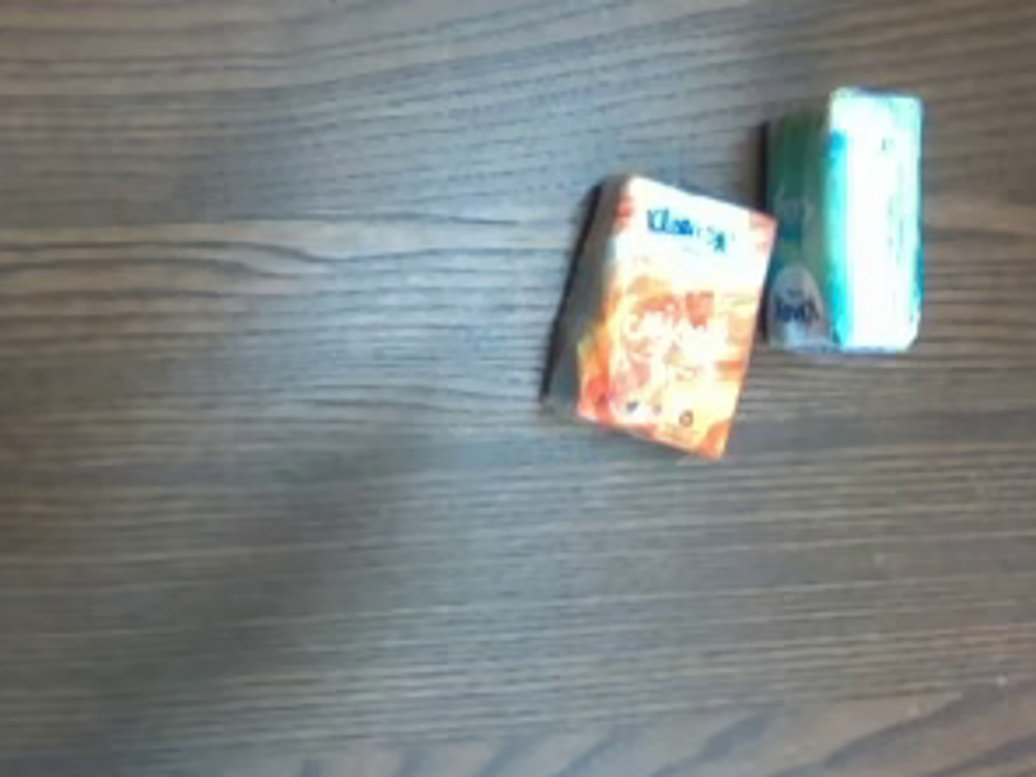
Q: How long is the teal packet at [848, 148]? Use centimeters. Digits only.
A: 7.4
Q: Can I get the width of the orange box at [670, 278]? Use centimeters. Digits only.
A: 5.5
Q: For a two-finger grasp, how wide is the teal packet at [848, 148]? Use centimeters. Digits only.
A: 4.0
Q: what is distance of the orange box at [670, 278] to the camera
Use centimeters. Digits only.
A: 33.6
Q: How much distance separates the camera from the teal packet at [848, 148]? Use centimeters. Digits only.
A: 32.4
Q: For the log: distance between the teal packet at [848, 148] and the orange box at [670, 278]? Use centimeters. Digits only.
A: 6.2
